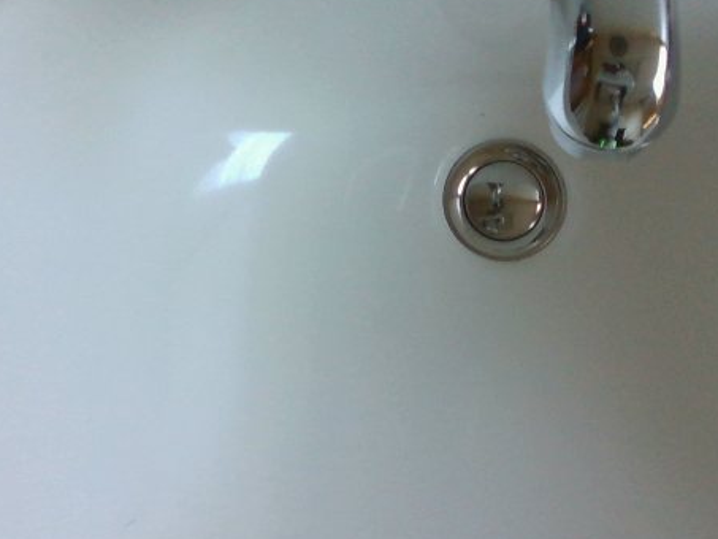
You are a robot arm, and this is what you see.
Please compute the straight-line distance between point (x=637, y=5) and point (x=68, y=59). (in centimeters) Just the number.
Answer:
17.7
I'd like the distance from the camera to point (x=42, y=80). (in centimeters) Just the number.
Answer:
31.1
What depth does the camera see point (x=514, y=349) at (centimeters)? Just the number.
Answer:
35.1
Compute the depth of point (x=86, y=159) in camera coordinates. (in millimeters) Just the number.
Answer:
321
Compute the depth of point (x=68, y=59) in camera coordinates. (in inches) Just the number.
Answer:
12.3
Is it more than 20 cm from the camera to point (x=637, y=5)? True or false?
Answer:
true
